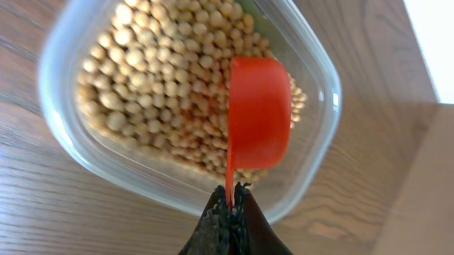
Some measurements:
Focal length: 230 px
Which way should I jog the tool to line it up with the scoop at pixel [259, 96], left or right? From what I can see, right.
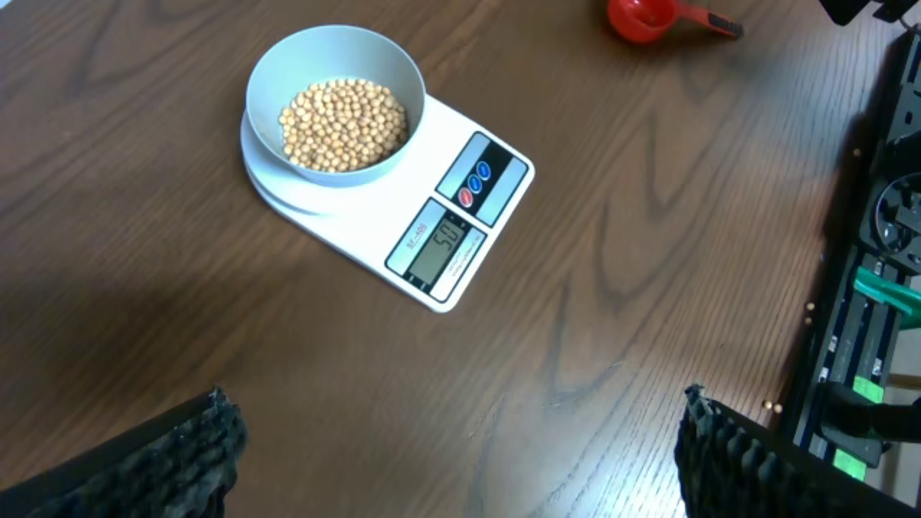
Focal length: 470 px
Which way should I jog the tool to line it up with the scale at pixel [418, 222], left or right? From what I can see, left.
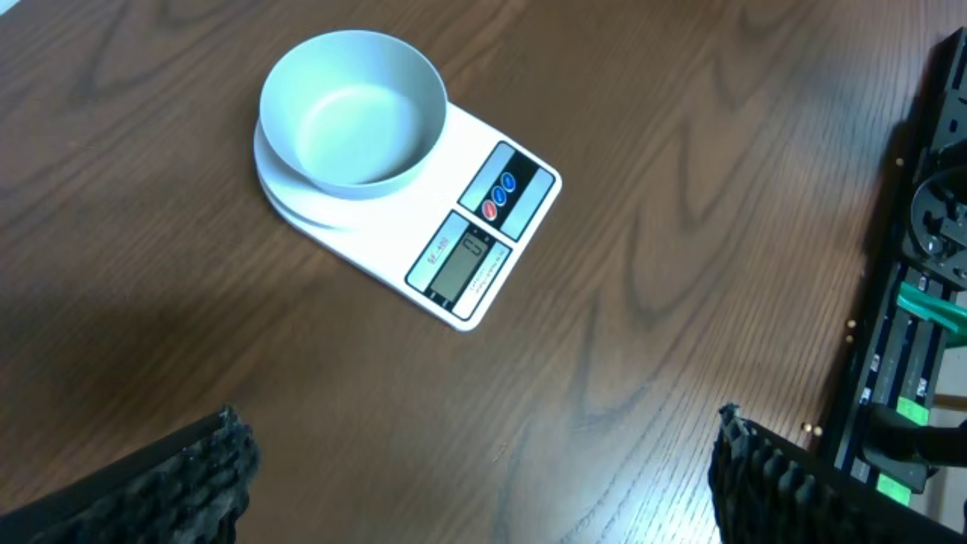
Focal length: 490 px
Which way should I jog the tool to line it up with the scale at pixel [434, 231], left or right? From what I can see, left.
